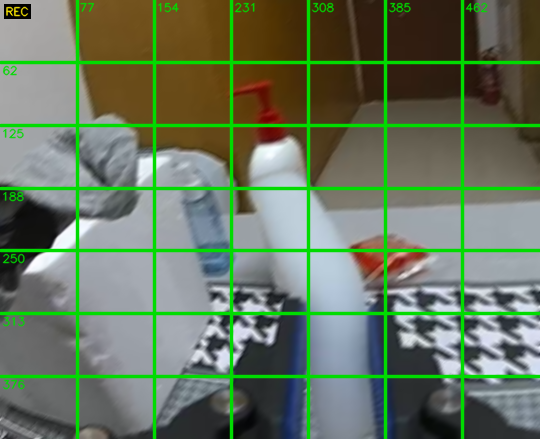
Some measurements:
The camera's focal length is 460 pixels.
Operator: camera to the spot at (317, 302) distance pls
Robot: 11.5 centimeters
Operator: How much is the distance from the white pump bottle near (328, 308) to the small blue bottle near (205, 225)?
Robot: 38.6 centimeters
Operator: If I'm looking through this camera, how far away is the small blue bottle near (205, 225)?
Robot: 49.1 centimeters
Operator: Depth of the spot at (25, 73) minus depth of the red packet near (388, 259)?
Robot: 94.6 centimeters
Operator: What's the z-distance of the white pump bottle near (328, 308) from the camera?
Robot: 11.4 centimeters
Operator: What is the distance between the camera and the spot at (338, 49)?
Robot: 314.4 centimeters
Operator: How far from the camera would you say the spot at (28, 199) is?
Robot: 17.6 centimeters
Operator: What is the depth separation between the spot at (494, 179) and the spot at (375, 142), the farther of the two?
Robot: 78.6 centimeters
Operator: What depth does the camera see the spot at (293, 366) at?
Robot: 8.9 centimeters
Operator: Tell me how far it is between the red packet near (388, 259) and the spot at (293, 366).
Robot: 34.8 centimeters
